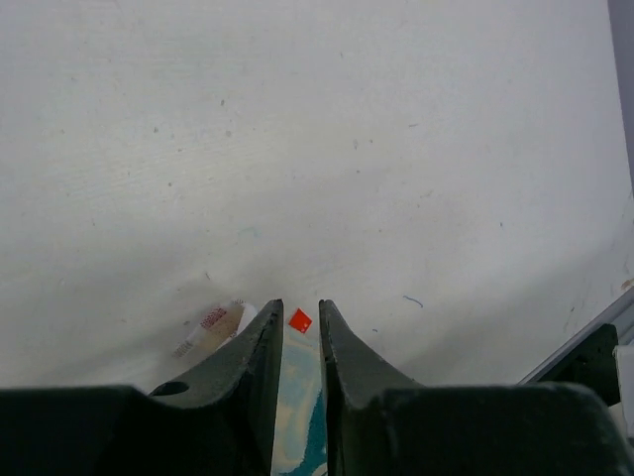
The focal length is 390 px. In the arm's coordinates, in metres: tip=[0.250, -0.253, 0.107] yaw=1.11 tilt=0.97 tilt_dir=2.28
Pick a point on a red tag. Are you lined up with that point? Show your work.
Red tag: at (300, 321)
Where the gripper would land, going straight down: (226, 283)
Error right in the image: about 0.050 m
Error up in the image: about -0.027 m
Image right, in the arm's axes = (cos(yaw), sin(yaw)) = (cos(1.11), sin(1.11)) = (0.445, 0.896)
Image up, in the arm's axes = (-sin(yaw), cos(yaw)) = (-0.896, 0.445)
Move = error right * image right + error up * image up = 0.050 * (0.445, 0.896) + (-0.027) * (-0.896, 0.445) = (0.046, 0.033) m
Target = tip + move = (0.250, -0.253) + (0.046, 0.033) = (0.296, -0.220) m
Distance to move = sqrt(0.046^2 + 0.033^2) = 0.057 m
Lined up (within 0.02 m)? 0.057 >= 0.02, so no
